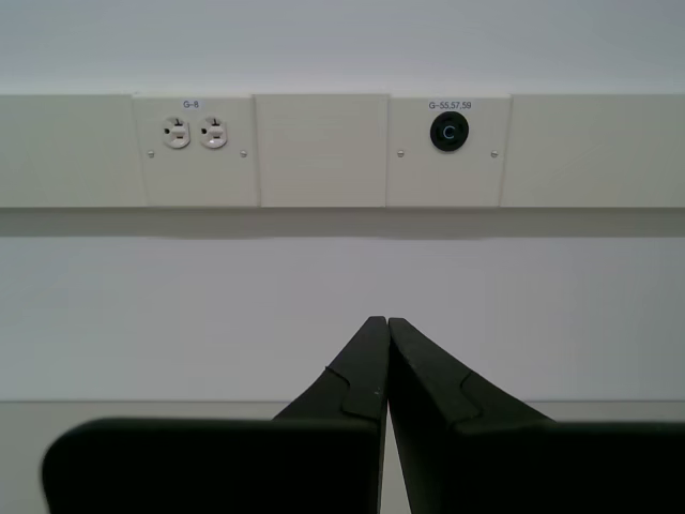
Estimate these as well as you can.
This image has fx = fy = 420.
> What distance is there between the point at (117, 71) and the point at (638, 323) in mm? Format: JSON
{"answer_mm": 697}
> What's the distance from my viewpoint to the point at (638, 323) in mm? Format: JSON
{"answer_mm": 543}
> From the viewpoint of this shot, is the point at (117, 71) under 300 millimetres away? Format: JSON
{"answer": false}
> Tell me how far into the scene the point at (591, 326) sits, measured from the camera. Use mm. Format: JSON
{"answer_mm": 545}
